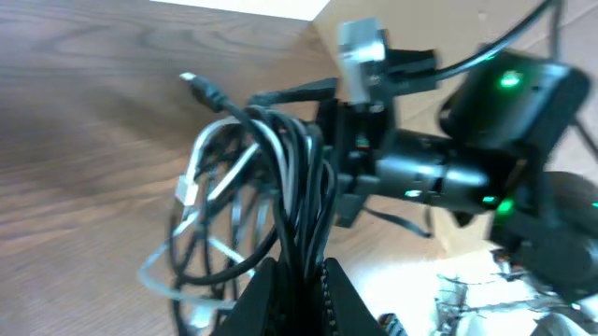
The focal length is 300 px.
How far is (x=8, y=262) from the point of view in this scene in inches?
11.59

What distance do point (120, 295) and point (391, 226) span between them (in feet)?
1.947

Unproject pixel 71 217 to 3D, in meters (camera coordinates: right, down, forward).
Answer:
(-0.261, 0.055, 0.341)

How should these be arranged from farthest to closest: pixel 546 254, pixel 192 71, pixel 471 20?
pixel 471 20 → pixel 192 71 → pixel 546 254

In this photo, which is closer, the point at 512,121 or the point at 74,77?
the point at 512,121

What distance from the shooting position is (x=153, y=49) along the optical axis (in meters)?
0.507

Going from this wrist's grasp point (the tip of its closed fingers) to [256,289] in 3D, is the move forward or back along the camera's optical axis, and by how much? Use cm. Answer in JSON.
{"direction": "back", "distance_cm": 2.3}

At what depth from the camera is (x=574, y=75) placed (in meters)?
0.179

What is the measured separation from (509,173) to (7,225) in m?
0.461

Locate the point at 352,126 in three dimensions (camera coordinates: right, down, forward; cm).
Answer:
(3.5, -2.9, 20.9)

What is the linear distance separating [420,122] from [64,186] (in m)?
0.767

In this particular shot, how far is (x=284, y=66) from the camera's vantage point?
28.80 inches

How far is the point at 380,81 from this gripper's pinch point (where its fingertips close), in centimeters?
11.9

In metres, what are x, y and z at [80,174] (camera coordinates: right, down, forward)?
(-0.267, 0.007, 0.364)

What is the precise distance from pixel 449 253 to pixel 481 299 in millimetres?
2211

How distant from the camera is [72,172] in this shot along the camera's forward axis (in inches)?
14.16

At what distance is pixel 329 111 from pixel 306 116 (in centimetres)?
45.5

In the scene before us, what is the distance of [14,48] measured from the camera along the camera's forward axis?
0.374 m

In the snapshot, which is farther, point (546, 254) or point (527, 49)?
point (527, 49)

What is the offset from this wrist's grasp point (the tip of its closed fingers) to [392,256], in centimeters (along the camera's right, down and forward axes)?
(21.3, 17.1, 60.8)

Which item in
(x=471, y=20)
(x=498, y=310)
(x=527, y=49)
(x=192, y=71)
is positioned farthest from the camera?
(x=498, y=310)

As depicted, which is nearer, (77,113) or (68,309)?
(68,309)

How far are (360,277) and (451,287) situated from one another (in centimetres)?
231.2

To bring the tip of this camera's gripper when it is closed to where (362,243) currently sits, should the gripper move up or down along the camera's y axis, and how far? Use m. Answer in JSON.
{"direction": "down", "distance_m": 0.127}

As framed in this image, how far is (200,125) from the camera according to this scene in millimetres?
505

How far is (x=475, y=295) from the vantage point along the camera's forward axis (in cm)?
254.6

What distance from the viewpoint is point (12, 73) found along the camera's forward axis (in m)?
0.362
